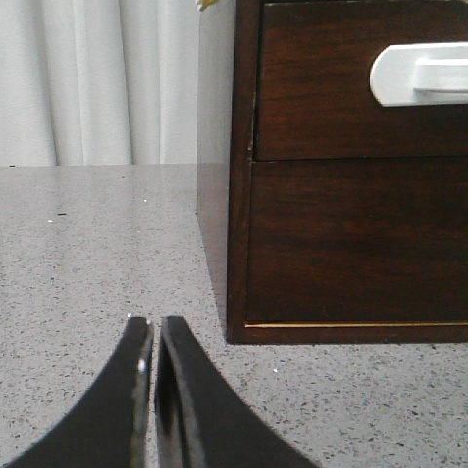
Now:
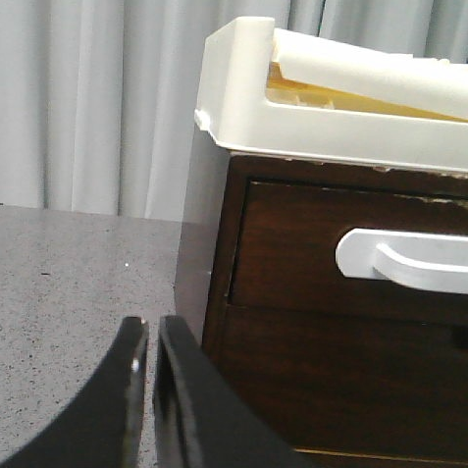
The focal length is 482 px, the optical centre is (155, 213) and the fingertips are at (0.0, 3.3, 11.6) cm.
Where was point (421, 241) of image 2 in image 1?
[467, 50]
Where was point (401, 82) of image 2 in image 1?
out of view
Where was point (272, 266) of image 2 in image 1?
[298, 107]
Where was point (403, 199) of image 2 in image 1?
[442, 3]
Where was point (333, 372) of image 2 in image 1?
[379, 228]
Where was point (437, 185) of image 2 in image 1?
out of view
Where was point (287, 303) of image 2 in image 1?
[320, 150]
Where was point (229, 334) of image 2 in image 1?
[257, 195]
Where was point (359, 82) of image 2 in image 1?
out of view
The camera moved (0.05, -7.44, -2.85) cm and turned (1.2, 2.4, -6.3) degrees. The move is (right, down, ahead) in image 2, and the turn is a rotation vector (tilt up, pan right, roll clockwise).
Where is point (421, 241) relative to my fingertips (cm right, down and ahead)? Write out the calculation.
Match in image 1: (467, 50)
Lens distortion: small
Corrected for the turn = (467, 50) rotated by (-1.2, -2.4, 6.3) degrees = (452, 98)
Shift in y = 98 − 241 = -143 px
Pixels from centre = 98 − 213 = -115 px
Depth = (focal length × move down − pixels from centre × move ahead) ÷ shift = (482 × (-7.44) − (-115) × (-2.85)) ÷ (-143) = (-3586.08 − 327.75) ÷ (-143) = -3913.83 ÷ (-143) = 27.4 cm
Right of the camera ≈ 14.9 cm
Down from the camera ≈ 1.6 cm
From the fingertips = (right, down, depth) − fingertips = (14.9, 1.6, 27.4) − (0.0, 3.3, 11.6) = (14.9, -1.7, 15.8) cm
Between the fingers? no
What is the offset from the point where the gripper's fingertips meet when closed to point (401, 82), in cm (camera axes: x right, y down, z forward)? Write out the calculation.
Match in image 1: out of view, so can't triangulate
Estimated depth ≈ 26.8 cm
Right of the camera ≈ 13.5 cm
Down from the camera ≈ -7.2 cm
From the fingertips = (right, down, depth) − fingertips = (13.5, -7.2, 26.8) − (0.0, 3.3, 11.6) = (13.5, -10.5, 15.2) cm
Between the fingers? no
